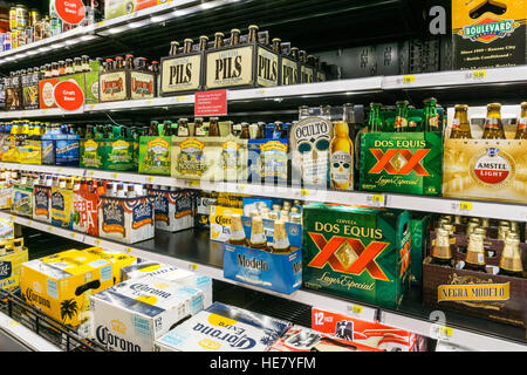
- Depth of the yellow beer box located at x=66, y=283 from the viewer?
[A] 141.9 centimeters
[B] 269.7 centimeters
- A
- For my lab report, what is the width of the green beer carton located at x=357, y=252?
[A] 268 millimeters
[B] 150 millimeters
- A
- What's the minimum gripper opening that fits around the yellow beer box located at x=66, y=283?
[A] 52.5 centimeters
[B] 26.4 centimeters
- B
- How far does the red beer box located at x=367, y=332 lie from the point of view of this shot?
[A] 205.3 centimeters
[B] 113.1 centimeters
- B
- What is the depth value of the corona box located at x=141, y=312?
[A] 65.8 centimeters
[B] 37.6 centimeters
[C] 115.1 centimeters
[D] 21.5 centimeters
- C
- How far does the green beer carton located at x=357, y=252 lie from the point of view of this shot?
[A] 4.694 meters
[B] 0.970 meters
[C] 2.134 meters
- B
